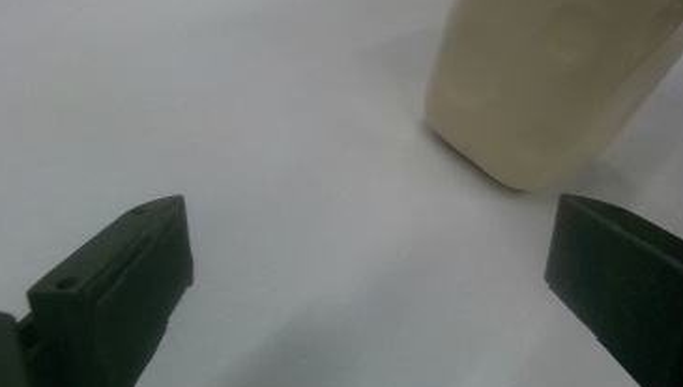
Query: What's the depth of the cup at pixel (551, 66) in this frame? Use a full sentence.
Result: The estimated depth of the cup at pixel (551, 66) from the camera is 6.1in.
Query: Give the depth of the surface at (246, 309) relative to the camera. Use a full sentence.
Result: The picture puts the surface at (246, 309) at a depth of 5.8in.
Query: Can you tell how far the surface at (335, 341) is from the camera? Use a full sentence.
Result: The picture puts the surface at (335, 341) at a depth of 5.7in.
Query: Would the surface at (146, 264) be more than 4in from the camera in this shot? Reply YES or NO.
Result: NO.
Query: Judging from the image, how far is the surface at (397, 333) from the cup at pixel (551, 66)? Use a full sentence.
Result: distance from the surface at (397, 333) to the cup at pixel (551, 66) is roughly 4.5in
